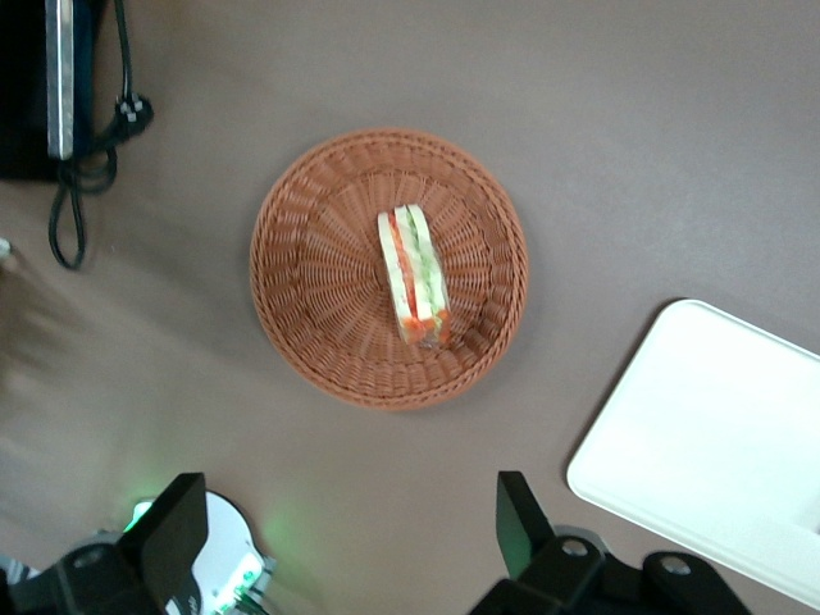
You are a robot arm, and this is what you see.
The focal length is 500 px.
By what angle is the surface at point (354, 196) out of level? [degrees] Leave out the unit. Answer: 1
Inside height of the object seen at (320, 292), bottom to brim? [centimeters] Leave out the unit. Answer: 4.3
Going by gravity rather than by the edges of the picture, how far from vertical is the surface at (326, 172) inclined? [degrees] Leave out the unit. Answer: 34
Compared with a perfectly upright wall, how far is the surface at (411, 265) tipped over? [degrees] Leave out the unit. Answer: 41
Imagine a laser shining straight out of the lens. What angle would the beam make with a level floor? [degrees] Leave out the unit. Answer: 76
